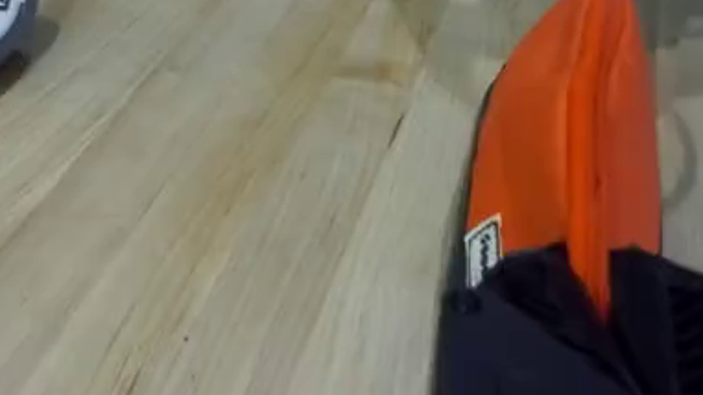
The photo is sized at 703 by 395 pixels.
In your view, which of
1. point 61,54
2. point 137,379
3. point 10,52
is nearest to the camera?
point 137,379

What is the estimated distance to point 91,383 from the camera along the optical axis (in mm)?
257

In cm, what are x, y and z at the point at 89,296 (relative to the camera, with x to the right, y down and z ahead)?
(-10.4, 4.0, 28.3)

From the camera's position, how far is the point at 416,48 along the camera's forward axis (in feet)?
1.31

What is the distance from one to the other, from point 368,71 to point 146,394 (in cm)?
21.1

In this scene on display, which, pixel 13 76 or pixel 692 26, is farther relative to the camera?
pixel 692 26

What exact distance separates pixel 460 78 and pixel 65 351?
0.24 m

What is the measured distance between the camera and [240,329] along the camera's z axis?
0.27 m

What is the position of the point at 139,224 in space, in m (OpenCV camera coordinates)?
(-0.092, 0.012, 0.308)

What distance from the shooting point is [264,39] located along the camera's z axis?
15.81 inches

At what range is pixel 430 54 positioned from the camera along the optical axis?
396 millimetres

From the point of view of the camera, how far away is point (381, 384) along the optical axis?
10.03 inches

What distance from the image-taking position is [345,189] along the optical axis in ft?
1.06

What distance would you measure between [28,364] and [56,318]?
0.02 meters

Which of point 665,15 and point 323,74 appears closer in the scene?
point 323,74

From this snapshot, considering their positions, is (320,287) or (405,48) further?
(405,48)

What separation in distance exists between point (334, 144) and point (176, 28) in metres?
0.13

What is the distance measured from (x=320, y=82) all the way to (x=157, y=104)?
8.5 centimetres

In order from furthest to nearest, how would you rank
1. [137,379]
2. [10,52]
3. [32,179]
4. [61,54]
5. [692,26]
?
[692,26], [61,54], [10,52], [32,179], [137,379]

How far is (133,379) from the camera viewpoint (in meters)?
0.26

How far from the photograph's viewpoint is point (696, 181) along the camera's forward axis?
0.33 m

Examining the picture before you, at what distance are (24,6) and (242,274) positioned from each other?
19.0 cm

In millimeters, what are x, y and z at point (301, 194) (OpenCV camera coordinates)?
(-23, -1, 320)
